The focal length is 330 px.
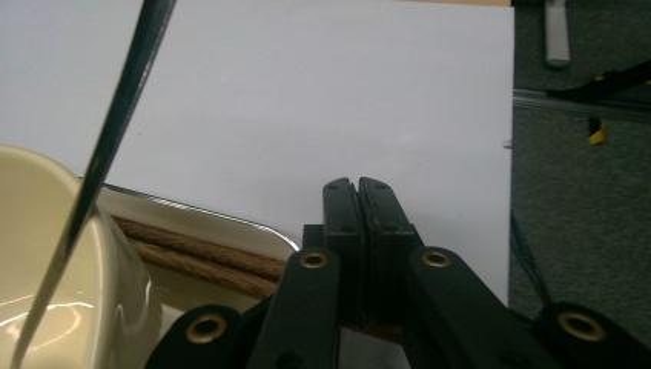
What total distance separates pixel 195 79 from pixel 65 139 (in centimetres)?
8.1

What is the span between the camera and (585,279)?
0.769 meters

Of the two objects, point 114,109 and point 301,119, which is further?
point 301,119

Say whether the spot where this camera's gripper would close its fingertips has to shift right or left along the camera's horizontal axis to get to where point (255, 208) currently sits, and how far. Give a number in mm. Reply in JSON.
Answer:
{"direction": "left", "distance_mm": 40}

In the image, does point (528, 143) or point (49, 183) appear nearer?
point (49, 183)

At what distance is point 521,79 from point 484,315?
1.351 meters

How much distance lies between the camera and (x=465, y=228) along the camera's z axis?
0.450ft

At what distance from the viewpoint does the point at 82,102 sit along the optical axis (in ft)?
0.679

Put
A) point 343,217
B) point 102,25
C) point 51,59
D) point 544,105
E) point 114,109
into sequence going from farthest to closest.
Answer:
point 544,105 → point 102,25 → point 51,59 → point 343,217 → point 114,109

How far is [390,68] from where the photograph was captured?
201 mm

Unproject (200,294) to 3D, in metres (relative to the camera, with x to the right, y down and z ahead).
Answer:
(-0.045, 0.040, 0.122)

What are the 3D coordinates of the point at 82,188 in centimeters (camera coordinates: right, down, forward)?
(-5.0, 0.1, 6.9)

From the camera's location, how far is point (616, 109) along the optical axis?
3.406ft

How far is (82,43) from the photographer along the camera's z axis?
248 mm

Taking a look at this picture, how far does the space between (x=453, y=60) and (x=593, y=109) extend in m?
1.165

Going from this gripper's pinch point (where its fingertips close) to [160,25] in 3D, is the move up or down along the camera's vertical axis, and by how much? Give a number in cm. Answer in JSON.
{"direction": "up", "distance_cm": 3.6}

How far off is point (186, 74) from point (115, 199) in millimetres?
103

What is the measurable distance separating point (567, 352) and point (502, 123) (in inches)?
5.55

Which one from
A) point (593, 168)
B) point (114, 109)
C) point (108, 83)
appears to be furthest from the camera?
point (593, 168)

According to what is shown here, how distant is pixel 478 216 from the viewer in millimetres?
140

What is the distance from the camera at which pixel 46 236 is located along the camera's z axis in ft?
0.334

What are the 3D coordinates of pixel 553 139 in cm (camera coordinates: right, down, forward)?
(70.0, -14.2, 100.9)

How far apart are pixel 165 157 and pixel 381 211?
13.3cm

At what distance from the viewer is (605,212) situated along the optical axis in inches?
33.82

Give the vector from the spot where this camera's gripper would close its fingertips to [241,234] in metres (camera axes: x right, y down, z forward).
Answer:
(-0.038, 0.009, 0.003)

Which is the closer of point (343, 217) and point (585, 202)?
point (343, 217)

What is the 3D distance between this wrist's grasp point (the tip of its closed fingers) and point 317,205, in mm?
39
